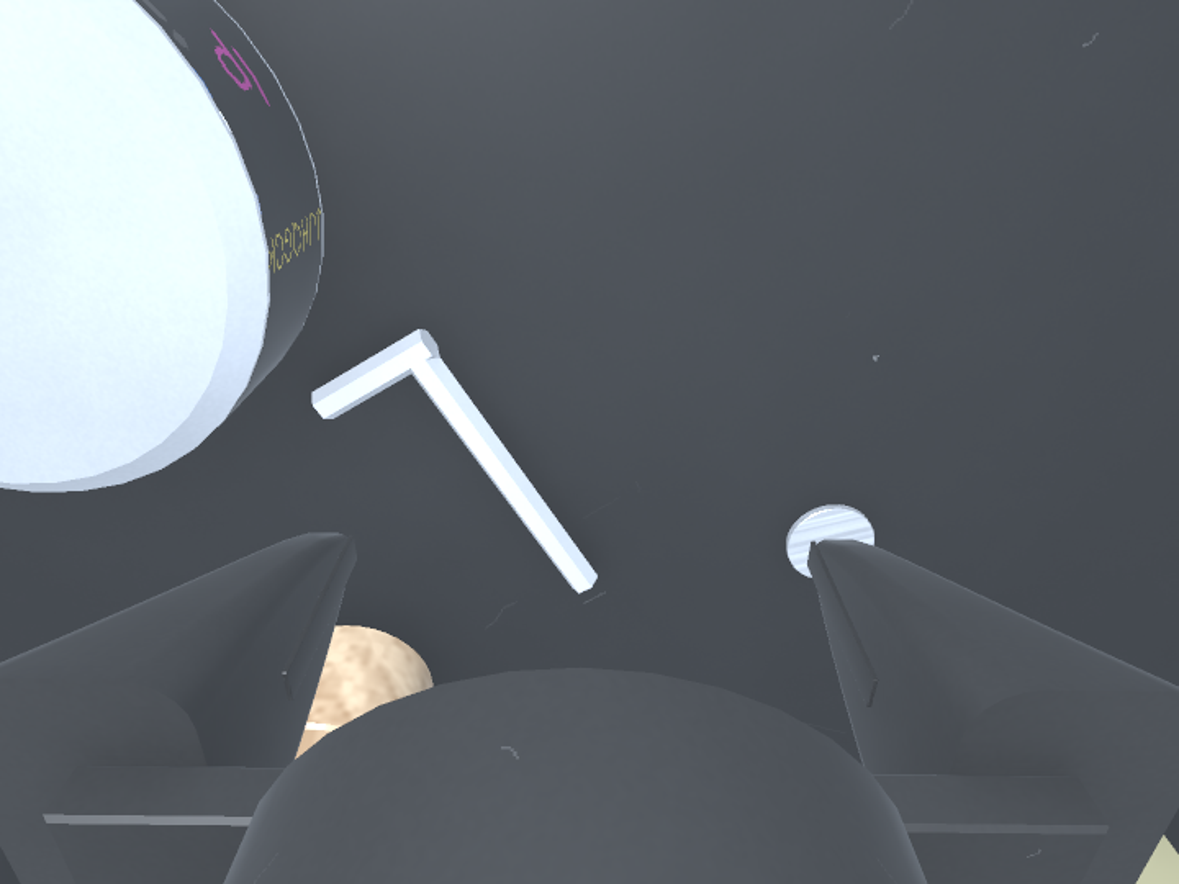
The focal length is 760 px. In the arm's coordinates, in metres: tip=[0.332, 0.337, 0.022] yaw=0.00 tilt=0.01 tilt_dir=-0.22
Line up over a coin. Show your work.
Coin: pixel (822, 527)
Where the gripper would land: (581, 420)
Offset right in the image ~ 0.053 m
Offset up in the image ~ -0.025 m
Image right, in the arm's axes = (cos(yaw), sin(yaw)) = (cos(0.00), sin(0.00)) = (1.000, 0.000)
Image up, in the arm's axes = (-sin(yaw), cos(yaw)) = (0.000, 1.000)
Move = offset right * image right + offset up * image up = 0.053 * (1.000, 0.000) + (-0.025) * (0.000, 1.000) = (0.053, -0.025) m
New position = tip + move = (0.332, 0.337) + (0.053, -0.025) = (0.385, 0.312) m
Distance to move = sqrt(0.053**2 + (-0.025)**2) = 0.059 m
Lined up before the move (within 0.02 m)? 0.059 >= 0.02, so no
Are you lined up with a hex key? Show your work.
Hex key: pixel (467, 428)
Where the gripper would land: (581, 420)
Offset right in the image ~ -0.022 m
Offset up in the image ~ 0.001 m
Image right, in the arm's axes = (cos(yaw), sin(yaw)) = (cos(0.00), sin(0.00)) = (1.000, 0.000)
Image up, in the arm's axes = (-sin(yaw), cos(yaw)) = (0.000, 1.000)
Move = offset right * image right + offset up * image up = -0.022 * (1.000, 0.000) + 0.001 * (0.000, 1.000) = (-0.022, 0.001) m
New position = tip + move = (0.332, 0.337) + (-0.022, 0.001) = (0.310, 0.338) m
Distance to move = sqrt((-0.022)**2 + 0.001**2) = 0.022 m
Lined up (within 0.02 m)? 0.022 >= 0.02, so no
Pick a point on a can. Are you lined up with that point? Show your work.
Can: pixel (141, 234)
Where the gripper would land: (581, 420)
Offset right in the image ~ -0.059 m
Offset up in the image ~ 0.044 m
Image right, in the arm's axes = (cos(yaw), sin(yaw)) = (cos(0.00), sin(0.00)) = (1.000, 0.000)
Image up, in the arm's axes = (-sin(yaw), cos(yaw)) = (0.000, 1.000)
Move = offset right * image right + offset up * image up = -0.059 * (1.000, 0.000) + 0.044 * (0.000, 1.000) = (-0.059, 0.044) m
New position = tip + move = (0.332, 0.337) + (-0.059, 0.044) = (0.273, 0.381) m
Distance to move = sqrt((-0.059)**2 + 0.044**2) = 0.074 m
Lined up (within 0.02 m)? 0.074 >= 0.02, so no
